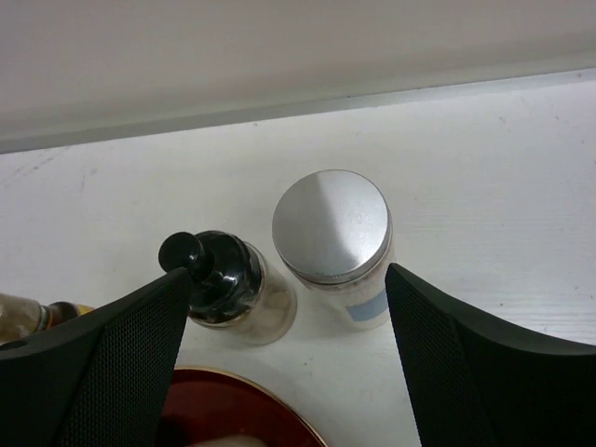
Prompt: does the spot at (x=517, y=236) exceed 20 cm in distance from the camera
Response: Yep.

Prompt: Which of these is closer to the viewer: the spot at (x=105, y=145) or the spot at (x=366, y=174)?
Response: That would be the spot at (x=366, y=174).

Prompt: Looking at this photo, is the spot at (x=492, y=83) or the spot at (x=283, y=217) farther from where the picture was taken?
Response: It's the spot at (x=492, y=83).

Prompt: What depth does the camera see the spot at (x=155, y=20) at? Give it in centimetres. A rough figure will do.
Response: Its depth is about 35 cm.

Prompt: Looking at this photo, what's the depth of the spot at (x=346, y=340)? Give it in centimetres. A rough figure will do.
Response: Roughly 29 cm.

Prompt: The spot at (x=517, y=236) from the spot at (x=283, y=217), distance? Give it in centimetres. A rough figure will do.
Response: Around 21 cm.

